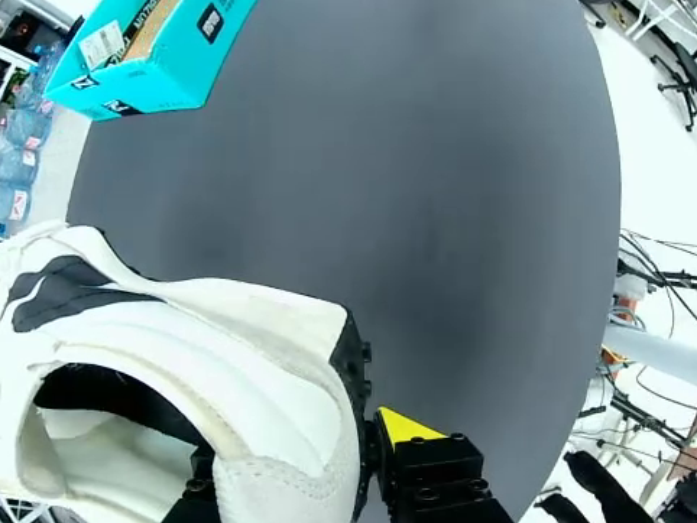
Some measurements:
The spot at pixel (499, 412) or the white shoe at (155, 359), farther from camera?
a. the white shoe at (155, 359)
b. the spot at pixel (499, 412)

b

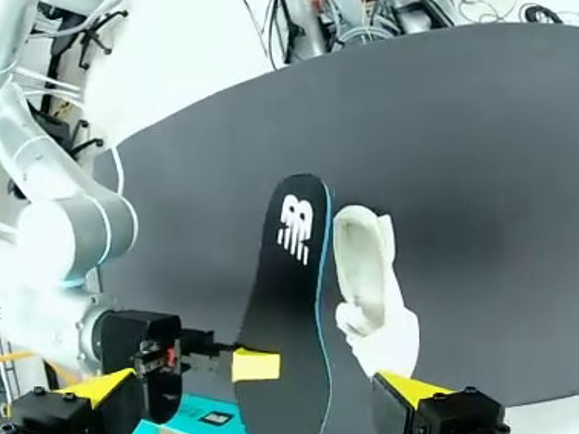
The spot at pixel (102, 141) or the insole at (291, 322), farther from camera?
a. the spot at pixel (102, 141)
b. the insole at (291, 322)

a

